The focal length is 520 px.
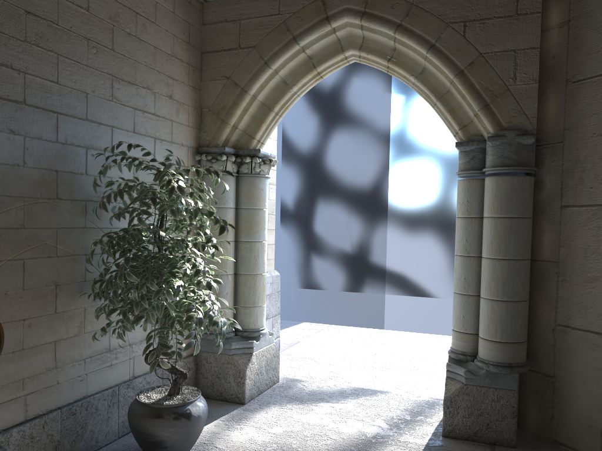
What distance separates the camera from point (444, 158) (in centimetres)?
481

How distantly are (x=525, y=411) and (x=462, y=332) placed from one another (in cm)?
62

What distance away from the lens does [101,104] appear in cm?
271

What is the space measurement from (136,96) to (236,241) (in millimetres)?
1183

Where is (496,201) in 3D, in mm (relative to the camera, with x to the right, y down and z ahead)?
(1089, -271, 2902)

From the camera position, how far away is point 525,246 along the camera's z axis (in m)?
2.88

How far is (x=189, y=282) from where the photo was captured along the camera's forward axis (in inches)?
101

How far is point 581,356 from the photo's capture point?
282cm

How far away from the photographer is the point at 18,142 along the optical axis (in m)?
2.26

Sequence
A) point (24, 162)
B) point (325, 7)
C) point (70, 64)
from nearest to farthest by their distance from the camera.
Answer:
point (24, 162) → point (70, 64) → point (325, 7)

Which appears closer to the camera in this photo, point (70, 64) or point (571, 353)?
point (70, 64)

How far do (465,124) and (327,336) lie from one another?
3.22 meters

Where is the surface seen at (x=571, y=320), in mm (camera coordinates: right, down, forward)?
(1493, 393, 2871)

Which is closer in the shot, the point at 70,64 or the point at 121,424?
the point at 70,64

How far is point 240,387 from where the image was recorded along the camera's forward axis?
138 inches

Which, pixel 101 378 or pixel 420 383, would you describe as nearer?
pixel 101 378

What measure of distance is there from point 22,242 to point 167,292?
68 centimetres

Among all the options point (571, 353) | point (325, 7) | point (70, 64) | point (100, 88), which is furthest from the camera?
point (325, 7)

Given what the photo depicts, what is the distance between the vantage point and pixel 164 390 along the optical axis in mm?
2794

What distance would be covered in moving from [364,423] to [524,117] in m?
2.02

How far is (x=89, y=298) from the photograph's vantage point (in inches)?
100

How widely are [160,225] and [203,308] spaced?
19.4 inches

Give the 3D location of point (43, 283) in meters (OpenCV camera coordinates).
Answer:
(-1.19, 0.16, 2.41)
